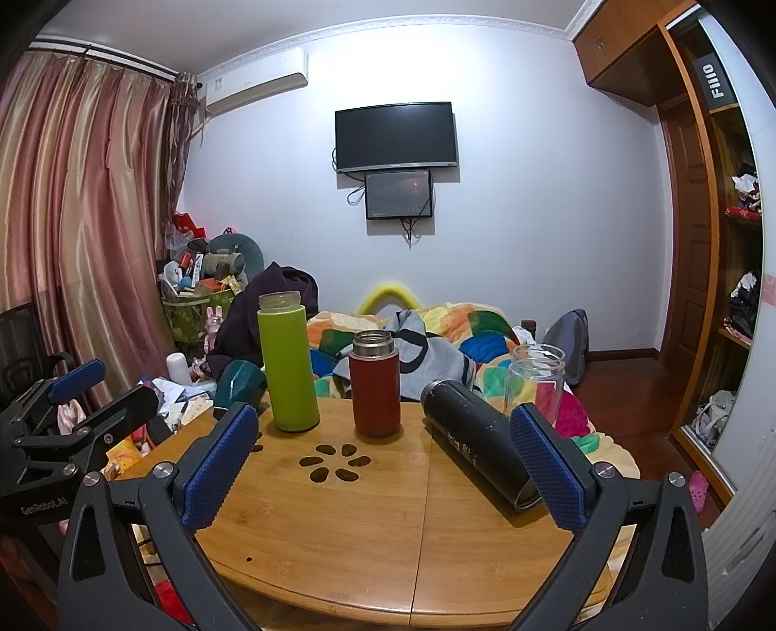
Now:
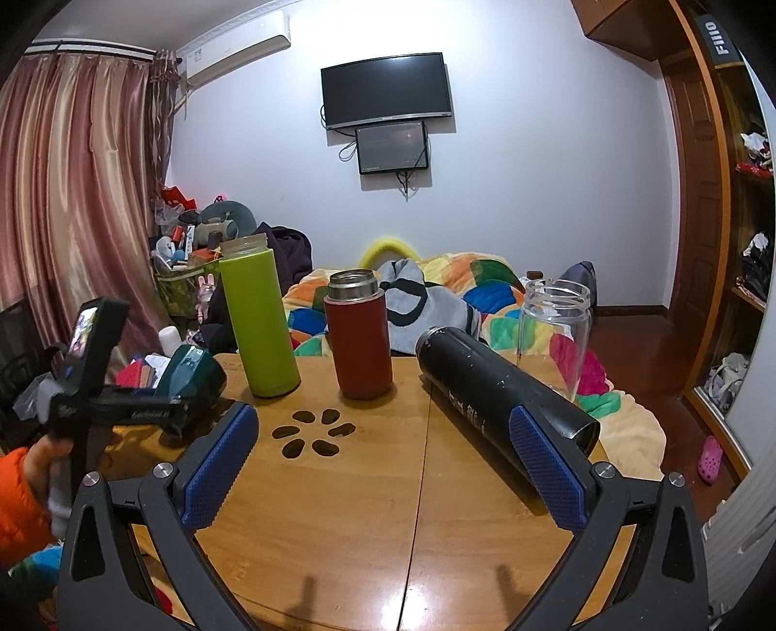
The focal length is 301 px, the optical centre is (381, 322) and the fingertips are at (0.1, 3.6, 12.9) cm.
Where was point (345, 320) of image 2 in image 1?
[364, 373]
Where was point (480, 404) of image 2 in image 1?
[473, 443]
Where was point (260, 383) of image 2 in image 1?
[284, 419]
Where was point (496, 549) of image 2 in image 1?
[484, 549]
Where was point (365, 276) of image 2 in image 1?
[385, 338]
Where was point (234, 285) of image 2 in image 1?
[270, 336]
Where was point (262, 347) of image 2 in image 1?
[290, 389]
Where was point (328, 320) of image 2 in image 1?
[349, 371]
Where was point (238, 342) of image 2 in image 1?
[269, 384]
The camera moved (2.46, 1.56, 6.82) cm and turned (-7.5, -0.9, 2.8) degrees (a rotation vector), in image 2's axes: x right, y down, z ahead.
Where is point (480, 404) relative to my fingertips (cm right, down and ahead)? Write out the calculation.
Match in image 1: (473, 443)
Lens distortion: too large to triangulate
Estimated depth ~ 21.8 cm
Right of the camera ~ 7.7 cm
Down from the camera ~ 6.3 cm
From the fingertips = (right, down, depth) - fingertips = (7.7, 6.3, 21.8) - (0.1, 3.6, 12.9) = (7.6, 2.7, 8.9) cm
Between the fingers? no
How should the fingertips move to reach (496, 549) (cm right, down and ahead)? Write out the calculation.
Match in image 1: (484, 549)
Lens distortion: too large to triangulate
Estimated depth ~ 13.8 cm
Right of the camera ~ 7.2 cm
Down from the camera ~ 14.2 cm
From the fingertips = (right, down, depth) - fingertips = (7.2, 14.2, 13.8) - (0.1, 3.6, 12.9) = (7.1, 10.6, 0.9) cm
Between the fingers? no
